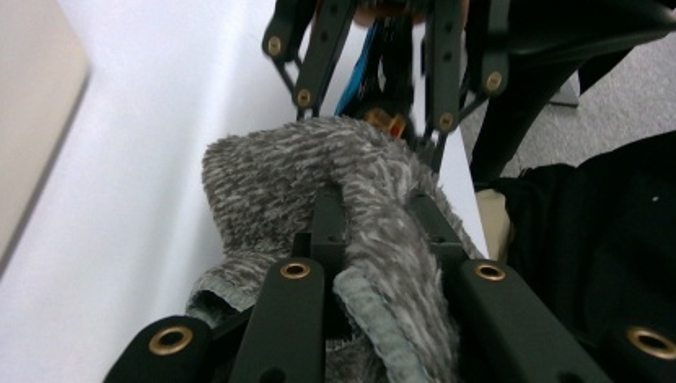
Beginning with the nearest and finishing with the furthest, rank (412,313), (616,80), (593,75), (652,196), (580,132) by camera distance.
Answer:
(412,313), (652,196), (593,75), (580,132), (616,80)

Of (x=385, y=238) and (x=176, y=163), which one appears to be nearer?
(x=385, y=238)

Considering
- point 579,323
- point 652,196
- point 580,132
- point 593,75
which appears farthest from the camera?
point 580,132

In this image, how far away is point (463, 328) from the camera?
0.228ft

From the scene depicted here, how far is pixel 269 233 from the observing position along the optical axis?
0.391 ft

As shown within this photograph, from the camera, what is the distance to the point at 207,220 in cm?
22.8

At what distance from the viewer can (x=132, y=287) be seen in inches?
8.04

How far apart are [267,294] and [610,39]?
0.413m

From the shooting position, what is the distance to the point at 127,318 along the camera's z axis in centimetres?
19.6

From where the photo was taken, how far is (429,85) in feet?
0.462

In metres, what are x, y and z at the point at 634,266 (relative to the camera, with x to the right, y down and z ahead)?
(0.235, 0.059, 0.277)

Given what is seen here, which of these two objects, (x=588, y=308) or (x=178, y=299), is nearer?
(x=178, y=299)

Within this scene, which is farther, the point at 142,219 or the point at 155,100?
the point at 155,100

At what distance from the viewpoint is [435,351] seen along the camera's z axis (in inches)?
2.55

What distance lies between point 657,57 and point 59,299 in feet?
6.736

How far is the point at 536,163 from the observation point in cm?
112.8

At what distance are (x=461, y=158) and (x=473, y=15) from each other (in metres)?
0.151

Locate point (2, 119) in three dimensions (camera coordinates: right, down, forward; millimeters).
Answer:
(-183, -39, 192)

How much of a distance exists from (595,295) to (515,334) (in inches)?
11.29

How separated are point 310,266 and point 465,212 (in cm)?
20.2

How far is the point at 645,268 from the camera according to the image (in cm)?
27.2

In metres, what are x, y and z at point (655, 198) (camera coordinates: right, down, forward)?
(0.271, 0.006, 0.298)

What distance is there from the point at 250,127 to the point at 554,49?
0.273 m
